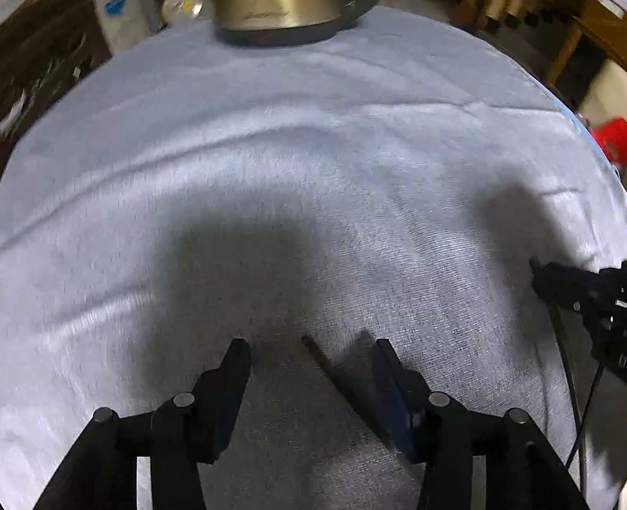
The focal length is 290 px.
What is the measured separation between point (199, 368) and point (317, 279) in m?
0.079

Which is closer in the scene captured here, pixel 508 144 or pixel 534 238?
pixel 534 238

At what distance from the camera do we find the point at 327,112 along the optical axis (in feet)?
0.684

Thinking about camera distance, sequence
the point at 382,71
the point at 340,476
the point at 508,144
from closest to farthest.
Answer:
the point at 340,476
the point at 508,144
the point at 382,71

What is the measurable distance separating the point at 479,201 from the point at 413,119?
0.089 m

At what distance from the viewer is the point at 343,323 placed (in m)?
0.143

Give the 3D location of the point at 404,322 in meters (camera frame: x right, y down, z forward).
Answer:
(0.049, 0.036, 0.144)

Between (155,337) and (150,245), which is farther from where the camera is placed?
(150,245)

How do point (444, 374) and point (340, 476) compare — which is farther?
point (444, 374)

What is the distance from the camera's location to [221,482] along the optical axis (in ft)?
0.346

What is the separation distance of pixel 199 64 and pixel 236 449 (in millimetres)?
353

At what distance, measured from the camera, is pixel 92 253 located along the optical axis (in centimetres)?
15.3

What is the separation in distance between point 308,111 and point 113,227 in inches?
6.72

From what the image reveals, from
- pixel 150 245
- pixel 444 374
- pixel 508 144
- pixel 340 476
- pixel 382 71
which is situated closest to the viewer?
pixel 340 476

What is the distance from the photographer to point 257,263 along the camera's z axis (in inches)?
6.09

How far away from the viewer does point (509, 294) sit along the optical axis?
153 mm

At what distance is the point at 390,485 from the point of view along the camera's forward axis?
0.354 feet

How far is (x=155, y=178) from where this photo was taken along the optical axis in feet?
0.584

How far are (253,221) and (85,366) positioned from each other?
14.3 centimetres

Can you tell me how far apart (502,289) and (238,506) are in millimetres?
203

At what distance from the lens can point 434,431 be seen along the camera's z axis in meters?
0.066

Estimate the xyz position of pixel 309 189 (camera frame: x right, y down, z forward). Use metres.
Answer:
(-0.002, -0.041, 0.175)

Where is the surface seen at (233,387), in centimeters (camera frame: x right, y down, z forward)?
(-2.6, 4.3, 8.4)
